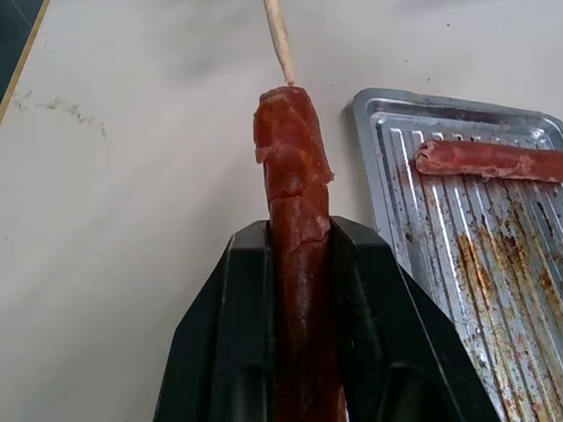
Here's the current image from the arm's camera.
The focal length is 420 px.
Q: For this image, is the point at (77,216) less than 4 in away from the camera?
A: no
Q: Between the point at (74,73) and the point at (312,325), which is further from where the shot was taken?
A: the point at (74,73)
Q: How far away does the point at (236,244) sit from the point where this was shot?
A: 3.2 in
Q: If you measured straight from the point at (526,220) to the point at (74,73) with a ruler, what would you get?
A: 10.1 in
